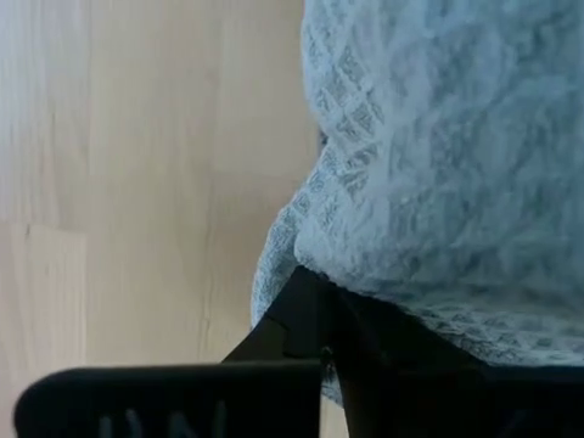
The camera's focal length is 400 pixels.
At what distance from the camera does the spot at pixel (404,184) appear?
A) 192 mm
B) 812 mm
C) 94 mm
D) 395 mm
C

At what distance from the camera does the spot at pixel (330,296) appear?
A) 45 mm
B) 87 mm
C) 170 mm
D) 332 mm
B

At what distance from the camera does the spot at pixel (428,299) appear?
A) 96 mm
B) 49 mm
A

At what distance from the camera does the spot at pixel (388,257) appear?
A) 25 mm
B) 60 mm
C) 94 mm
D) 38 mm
C

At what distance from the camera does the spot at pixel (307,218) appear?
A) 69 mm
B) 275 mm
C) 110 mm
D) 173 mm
C

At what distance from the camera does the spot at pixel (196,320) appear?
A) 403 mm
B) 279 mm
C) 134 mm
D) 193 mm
C

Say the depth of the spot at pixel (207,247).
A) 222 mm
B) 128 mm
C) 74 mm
B

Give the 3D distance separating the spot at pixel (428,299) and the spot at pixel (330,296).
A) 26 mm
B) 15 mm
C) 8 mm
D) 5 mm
A

